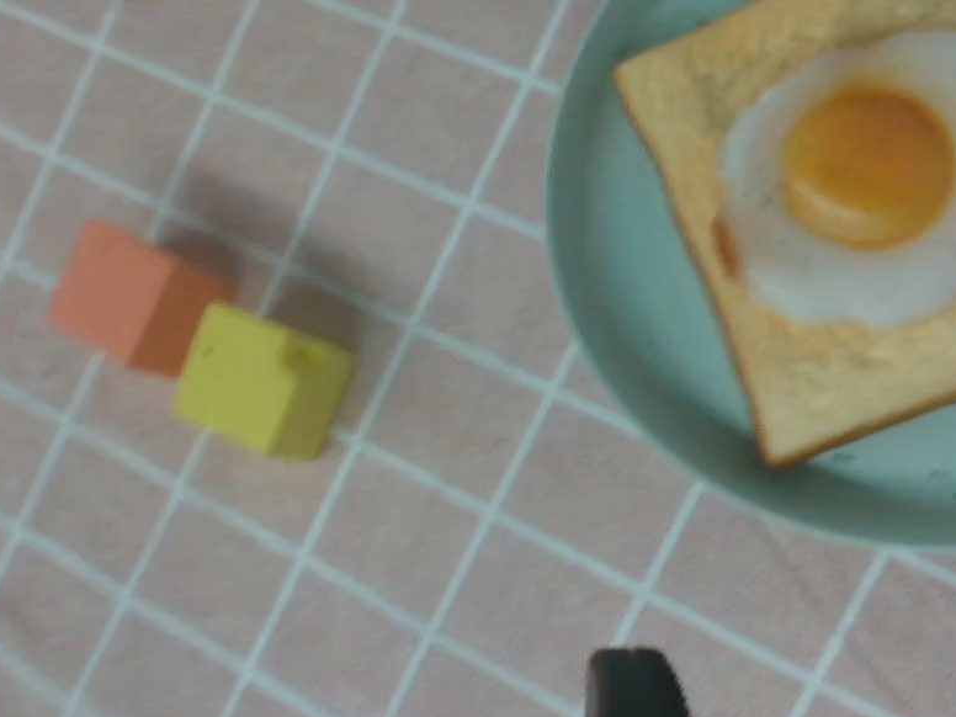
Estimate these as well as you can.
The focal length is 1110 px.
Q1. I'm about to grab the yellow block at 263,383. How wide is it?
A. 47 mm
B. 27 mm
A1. A.

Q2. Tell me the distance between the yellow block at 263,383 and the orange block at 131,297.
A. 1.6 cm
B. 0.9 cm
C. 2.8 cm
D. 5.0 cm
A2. D.

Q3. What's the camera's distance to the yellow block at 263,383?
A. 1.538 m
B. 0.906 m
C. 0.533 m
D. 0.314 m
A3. D.

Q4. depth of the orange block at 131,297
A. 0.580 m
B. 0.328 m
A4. B.

